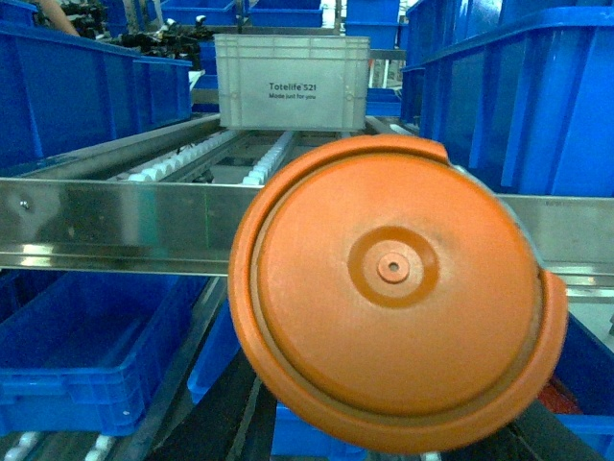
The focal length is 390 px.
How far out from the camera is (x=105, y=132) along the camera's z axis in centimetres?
68.8

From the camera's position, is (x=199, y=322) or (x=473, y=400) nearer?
(x=473, y=400)

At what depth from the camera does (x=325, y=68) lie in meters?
0.941

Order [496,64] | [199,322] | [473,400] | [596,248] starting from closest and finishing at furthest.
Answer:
[473,400], [596,248], [496,64], [199,322]

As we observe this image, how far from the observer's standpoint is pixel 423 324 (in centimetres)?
6.5

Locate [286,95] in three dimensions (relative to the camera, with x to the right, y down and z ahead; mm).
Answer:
(-68, -358, 968)

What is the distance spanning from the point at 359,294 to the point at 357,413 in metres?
0.019

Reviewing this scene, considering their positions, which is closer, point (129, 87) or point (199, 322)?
point (129, 87)

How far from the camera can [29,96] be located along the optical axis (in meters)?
0.493

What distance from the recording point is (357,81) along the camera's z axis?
947mm

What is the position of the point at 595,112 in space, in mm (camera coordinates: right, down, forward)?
(248, -111, 340)

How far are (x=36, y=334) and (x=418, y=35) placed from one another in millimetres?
1185

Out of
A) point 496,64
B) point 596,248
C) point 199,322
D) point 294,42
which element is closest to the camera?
point 596,248

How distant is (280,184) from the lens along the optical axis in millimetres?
66

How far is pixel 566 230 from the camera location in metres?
0.339

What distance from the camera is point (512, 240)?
6.5 cm

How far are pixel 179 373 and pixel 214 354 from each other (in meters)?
0.223

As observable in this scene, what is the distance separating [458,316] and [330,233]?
0.026 m

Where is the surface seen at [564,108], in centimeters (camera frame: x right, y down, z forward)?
(22.4, -11.7, 34.4)

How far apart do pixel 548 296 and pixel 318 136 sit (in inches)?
39.30

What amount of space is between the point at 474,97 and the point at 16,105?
22.83 inches

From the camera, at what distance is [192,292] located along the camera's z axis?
110.9 cm

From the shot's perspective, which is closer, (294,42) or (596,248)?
(596,248)
